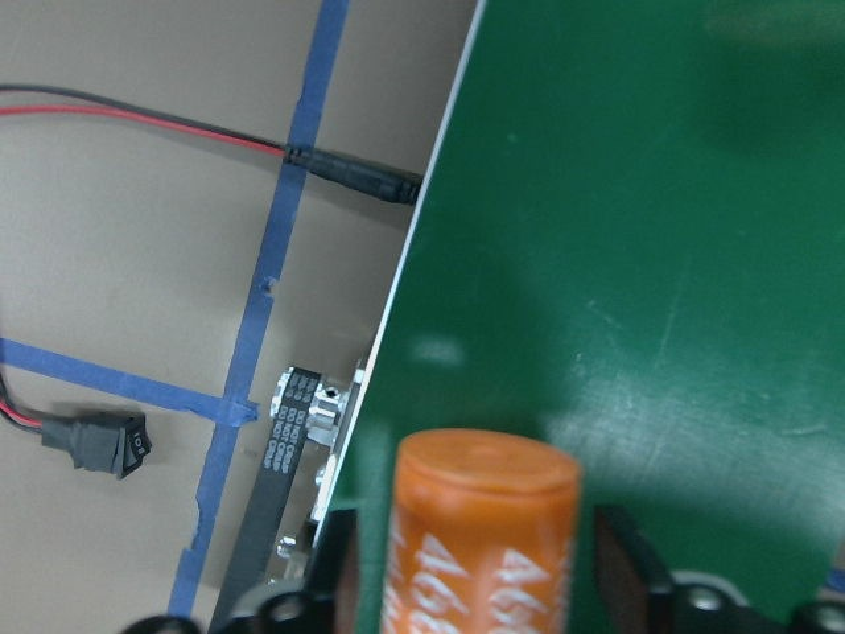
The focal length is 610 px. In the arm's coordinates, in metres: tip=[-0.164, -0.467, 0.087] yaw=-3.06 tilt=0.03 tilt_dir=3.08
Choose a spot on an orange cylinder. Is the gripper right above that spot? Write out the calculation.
Orange cylinder: pixel (485, 501)
Spot straight below the gripper: (473, 538)
Offset right in the image ~ 0.002 m
Offset up in the image ~ 0.019 m
Image right, in the arm's axes = (cos(yaw), sin(yaw)) = (cos(-3.06), sin(-3.06)) = (-0.997, -0.082)
Image up, in the arm's axes = (-sin(yaw), cos(yaw)) = (0.082, -0.997)
Move = offset right * image right + offset up * image up = 0.002 * (-0.997, -0.082) + 0.019 * (0.082, -0.997) = (0.000, -0.019) m
Target = tip + move = (-0.164, -0.467) + (0.000, -0.019) = (-0.164, -0.486) m
Length of the move = sqrt(0.000**2 + (-0.019)**2) = 0.019 m
Lined up (within 0.02 m)? 0.019 < 0.02, so yes
